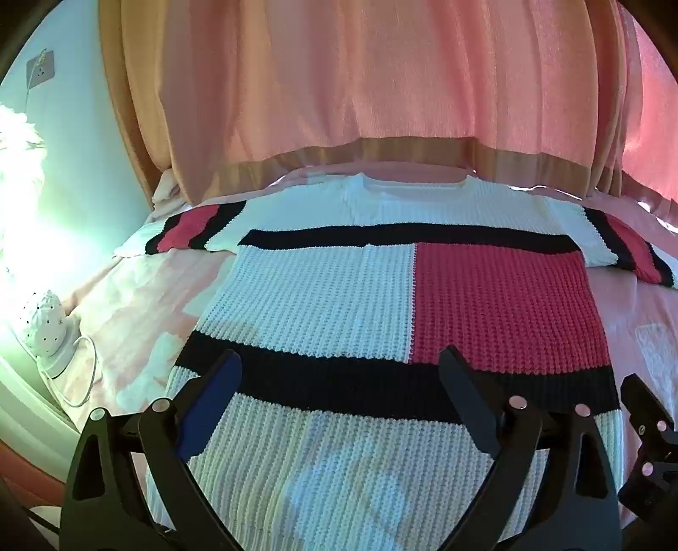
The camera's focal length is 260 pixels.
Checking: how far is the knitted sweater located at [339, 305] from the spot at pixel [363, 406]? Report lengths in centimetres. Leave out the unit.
9.6
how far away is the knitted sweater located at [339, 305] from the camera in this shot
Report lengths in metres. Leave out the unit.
0.232
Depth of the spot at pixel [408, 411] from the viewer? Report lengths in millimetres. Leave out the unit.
154
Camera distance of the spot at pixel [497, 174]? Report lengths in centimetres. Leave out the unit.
37.5
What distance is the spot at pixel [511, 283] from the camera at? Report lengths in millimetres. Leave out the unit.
217
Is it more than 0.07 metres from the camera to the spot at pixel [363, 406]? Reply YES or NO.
YES
